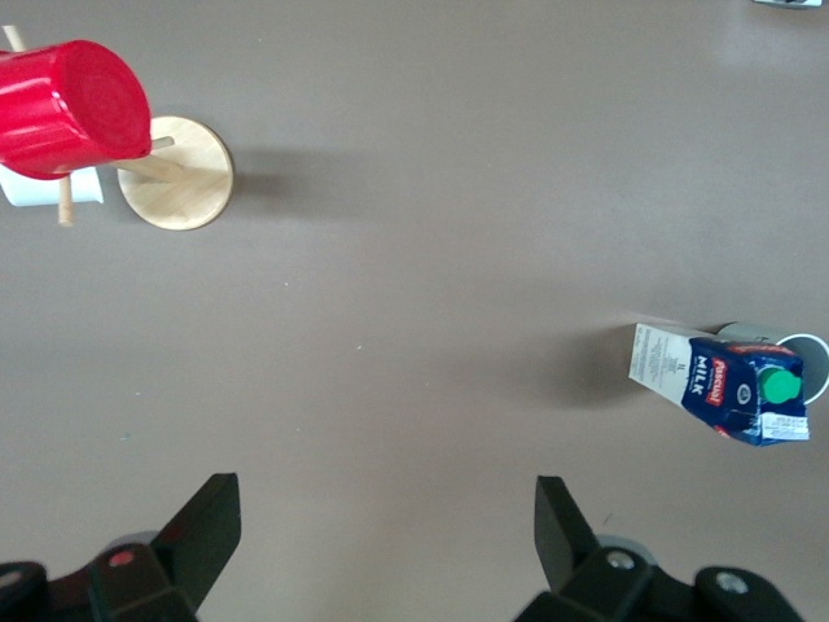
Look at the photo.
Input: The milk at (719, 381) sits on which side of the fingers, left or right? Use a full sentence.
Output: To bring the tool in line with the milk at (719, 381), nudge it right.
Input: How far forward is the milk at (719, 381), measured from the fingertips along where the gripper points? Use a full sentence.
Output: The milk at (719, 381) lies ahead of the gripper tips, along the gripper axis, by 31.0 cm.
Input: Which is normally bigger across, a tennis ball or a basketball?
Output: A basketball
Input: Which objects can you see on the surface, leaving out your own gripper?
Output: Red mug, wooden stand, pale cup-like item, milk carton, grey cup, partly cut-off item
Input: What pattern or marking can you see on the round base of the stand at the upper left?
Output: Light wood grain
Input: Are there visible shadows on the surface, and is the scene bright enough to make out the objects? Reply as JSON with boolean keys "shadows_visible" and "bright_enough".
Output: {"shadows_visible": true, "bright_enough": true}
